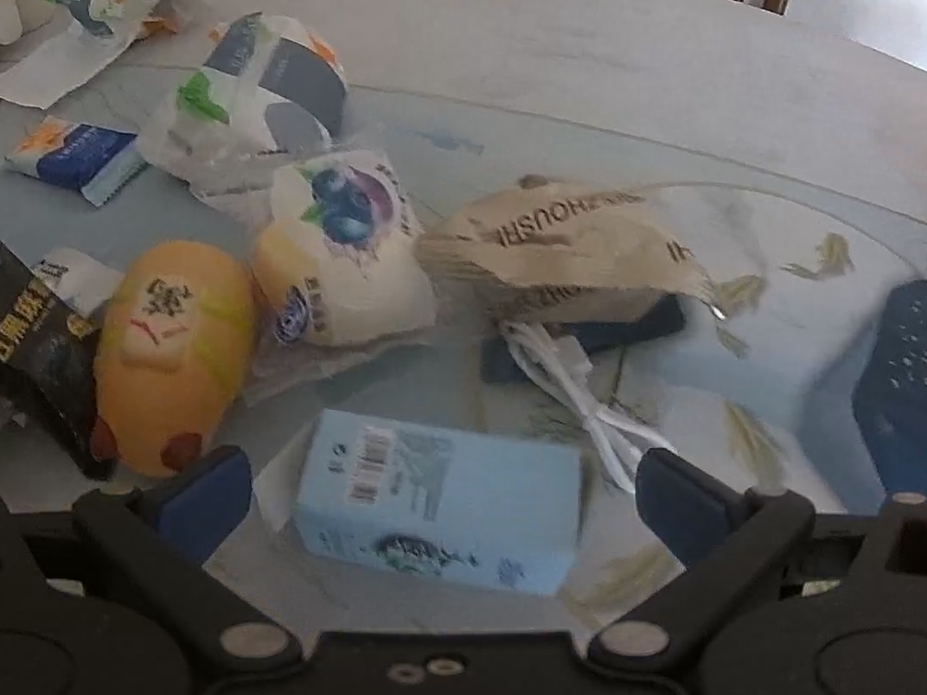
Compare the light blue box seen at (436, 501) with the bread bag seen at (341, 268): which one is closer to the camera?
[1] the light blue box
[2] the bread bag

[1]

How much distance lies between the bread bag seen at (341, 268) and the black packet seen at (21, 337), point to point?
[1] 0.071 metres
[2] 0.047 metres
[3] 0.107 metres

[3]

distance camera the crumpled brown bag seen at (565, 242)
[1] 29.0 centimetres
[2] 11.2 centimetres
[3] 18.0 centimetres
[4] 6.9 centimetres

[3]

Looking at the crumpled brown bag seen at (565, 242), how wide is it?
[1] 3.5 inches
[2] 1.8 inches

[2]

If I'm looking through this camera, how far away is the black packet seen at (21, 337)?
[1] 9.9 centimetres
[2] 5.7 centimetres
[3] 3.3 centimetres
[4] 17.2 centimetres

[4]

